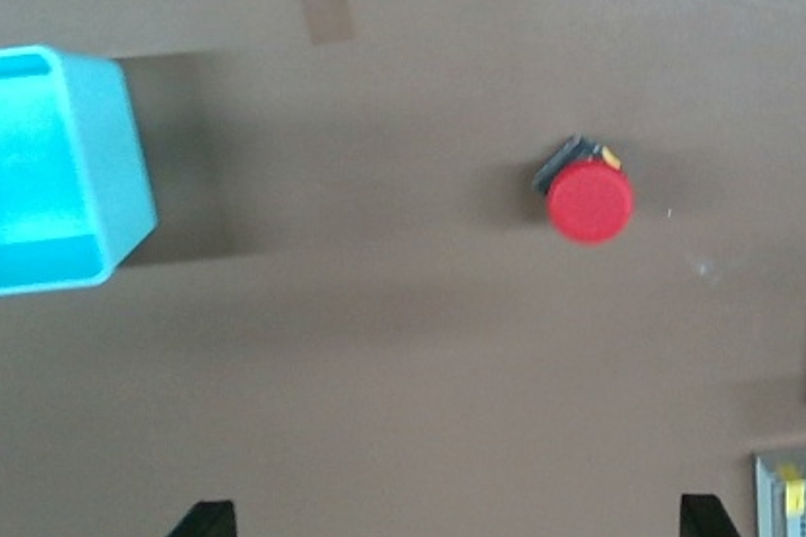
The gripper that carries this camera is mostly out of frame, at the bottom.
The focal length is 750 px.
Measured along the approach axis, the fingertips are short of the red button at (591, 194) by 6.9 inches.
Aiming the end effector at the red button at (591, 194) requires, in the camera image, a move up.
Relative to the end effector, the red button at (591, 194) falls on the right.
